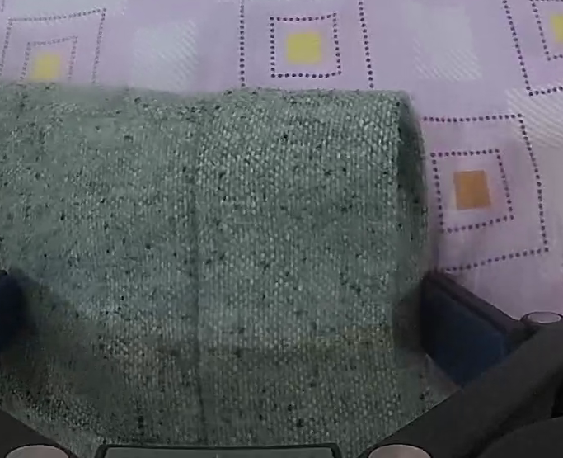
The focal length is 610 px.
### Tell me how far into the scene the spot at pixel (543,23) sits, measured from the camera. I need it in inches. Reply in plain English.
Along the camera's viewing axis, the spot at pixel (543,23) is 5.7 inches out.

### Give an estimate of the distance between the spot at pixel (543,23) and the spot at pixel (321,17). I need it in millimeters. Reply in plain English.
Measured point to point, the spot at pixel (543,23) and the spot at pixel (321,17) are 59 millimeters apart.

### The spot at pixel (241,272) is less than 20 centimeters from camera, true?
Yes.

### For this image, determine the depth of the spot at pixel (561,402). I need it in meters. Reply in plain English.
The depth of the spot at pixel (561,402) is 0.087 meters.

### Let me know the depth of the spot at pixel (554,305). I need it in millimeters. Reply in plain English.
The spot at pixel (554,305) has a depth from the camera of 130 millimeters.

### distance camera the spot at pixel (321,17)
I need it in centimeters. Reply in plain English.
Seen from the camera, the spot at pixel (321,17) lies at a depth of 15.4 centimeters.

